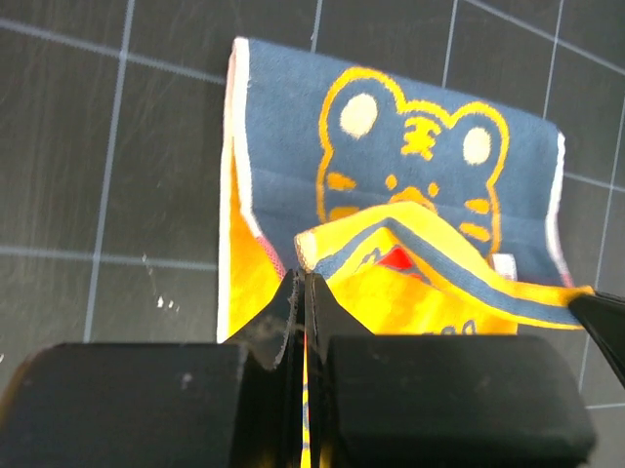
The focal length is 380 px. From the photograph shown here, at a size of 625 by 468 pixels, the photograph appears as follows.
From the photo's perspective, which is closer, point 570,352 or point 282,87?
point 282,87

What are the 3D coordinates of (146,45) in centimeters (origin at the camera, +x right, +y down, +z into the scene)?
(-9.0, -10.3, 20.5)

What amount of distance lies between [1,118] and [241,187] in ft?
0.391

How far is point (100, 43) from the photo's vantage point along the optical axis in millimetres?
196

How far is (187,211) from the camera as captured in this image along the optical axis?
0.718ft

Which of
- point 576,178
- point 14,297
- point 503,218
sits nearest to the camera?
point 14,297

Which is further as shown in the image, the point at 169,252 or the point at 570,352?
the point at 570,352

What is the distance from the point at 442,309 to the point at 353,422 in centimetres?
26.8

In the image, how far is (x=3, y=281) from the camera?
18.7 cm

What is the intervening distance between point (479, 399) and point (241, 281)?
20.7 cm

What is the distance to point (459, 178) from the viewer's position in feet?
0.919

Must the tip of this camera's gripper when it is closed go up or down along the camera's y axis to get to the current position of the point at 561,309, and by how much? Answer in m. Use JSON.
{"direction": "down", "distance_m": 0.029}

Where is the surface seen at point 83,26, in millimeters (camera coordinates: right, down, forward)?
(-117, -107, 193)

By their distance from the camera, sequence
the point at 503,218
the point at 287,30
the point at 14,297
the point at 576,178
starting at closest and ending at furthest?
1. the point at 14,297
2. the point at 287,30
3. the point at 503,218
4. the point at 576,178

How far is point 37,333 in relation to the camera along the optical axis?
0.638 feet

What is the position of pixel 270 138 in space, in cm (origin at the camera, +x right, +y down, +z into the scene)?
(-2.5, -5.7, 22.5)

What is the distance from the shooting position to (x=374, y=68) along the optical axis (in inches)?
10.15

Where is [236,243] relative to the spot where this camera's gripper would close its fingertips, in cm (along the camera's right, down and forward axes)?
(-4.2, -1.4, 7.8)

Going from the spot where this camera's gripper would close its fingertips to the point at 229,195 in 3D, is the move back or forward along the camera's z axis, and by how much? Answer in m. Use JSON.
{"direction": "forward", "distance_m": 0.076}

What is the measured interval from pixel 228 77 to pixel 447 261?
0.542 feet

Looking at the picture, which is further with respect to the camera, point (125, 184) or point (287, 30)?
point (287, 30)

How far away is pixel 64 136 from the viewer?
0.633 feet

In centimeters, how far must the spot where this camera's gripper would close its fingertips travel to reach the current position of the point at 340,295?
10.7

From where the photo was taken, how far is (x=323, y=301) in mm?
110

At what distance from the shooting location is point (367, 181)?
253 mm

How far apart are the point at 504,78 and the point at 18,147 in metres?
0.330

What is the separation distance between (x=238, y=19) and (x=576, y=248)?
0.343m
